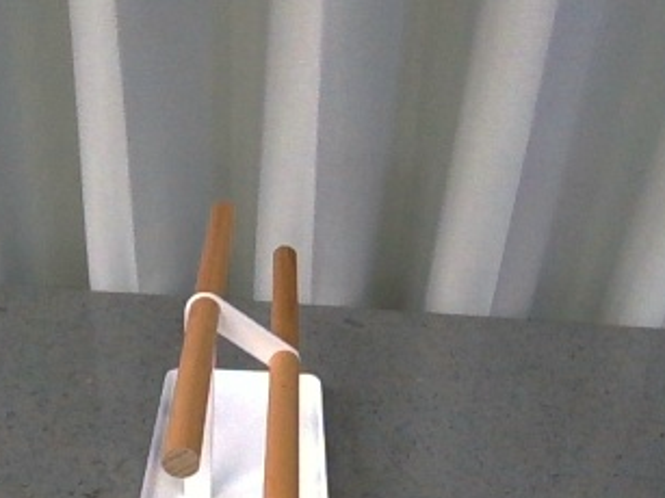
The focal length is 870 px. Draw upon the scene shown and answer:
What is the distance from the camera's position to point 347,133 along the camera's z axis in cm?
66.1

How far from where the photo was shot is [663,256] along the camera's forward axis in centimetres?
73.2

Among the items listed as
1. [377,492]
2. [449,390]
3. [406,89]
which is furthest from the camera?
[406,89]

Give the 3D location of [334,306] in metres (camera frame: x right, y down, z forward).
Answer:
(0.001, 0.050, 0.741)

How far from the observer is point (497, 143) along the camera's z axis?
666 millimetres

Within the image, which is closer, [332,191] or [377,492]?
[377,492]

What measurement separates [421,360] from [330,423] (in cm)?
11.4

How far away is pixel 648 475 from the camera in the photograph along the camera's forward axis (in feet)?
1.830

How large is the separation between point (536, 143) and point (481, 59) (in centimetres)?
7.6

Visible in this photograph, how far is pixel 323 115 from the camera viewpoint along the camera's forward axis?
2.097ft

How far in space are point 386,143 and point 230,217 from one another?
0.655 ft

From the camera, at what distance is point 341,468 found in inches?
21.00

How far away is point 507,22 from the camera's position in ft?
2.049

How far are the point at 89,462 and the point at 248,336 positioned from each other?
15.4cm

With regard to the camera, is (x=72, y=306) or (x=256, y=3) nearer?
(x=256, y=3)

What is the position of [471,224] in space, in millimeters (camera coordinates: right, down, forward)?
(108, -18, 702)

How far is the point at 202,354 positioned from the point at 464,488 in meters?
0.222

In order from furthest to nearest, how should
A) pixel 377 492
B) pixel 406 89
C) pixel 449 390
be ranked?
pixel 406 89, pixel 449 390, pixel 377 492

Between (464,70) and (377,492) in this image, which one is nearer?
(377,492)

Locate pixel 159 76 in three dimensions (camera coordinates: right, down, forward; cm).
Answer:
(-12.7, -12.5, 64.2)

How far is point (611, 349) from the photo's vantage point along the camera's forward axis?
702mm

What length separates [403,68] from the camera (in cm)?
66.8

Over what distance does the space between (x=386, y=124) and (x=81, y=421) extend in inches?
12.55
